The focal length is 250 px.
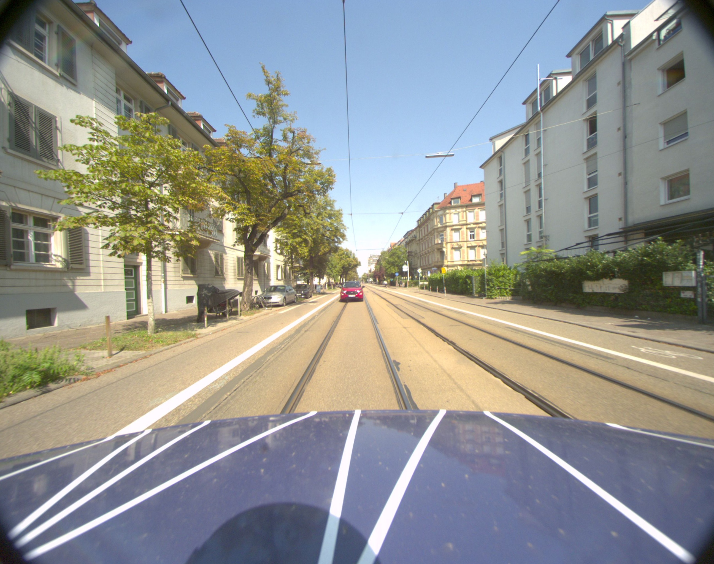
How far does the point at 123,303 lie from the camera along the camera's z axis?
34.5 feet

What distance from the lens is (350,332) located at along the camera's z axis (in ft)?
27.7

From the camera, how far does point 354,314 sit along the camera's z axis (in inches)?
494

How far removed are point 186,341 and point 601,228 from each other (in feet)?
76.5

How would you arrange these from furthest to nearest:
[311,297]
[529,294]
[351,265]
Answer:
[351,265] > [311,297] > [529,294]

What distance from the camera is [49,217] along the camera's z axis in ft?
26.4

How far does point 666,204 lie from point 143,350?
23.2 m

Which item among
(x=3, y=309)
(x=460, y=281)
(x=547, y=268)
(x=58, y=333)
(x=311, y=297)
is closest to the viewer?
(x=3, y=309)

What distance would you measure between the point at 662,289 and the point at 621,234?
27.7 ft

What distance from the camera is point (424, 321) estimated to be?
10232mm

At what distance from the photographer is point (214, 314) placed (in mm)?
10631

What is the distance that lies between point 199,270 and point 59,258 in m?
7.65

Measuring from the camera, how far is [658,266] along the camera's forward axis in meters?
8.22

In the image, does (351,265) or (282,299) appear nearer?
(282,299)

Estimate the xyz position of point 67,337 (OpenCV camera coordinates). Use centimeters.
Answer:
(-924, 167, 797)

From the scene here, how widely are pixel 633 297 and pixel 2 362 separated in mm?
15937

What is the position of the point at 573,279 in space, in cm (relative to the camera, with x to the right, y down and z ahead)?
(977, -25, 1139)

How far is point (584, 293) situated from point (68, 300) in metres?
20.2

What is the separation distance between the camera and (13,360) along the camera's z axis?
412 centimetres

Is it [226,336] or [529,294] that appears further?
[529,294]

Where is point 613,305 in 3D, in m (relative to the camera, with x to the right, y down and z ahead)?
(10.19, 0.81, 10.01)

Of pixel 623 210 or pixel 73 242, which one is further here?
pixel 623 210

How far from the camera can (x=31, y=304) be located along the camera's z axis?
298 inches
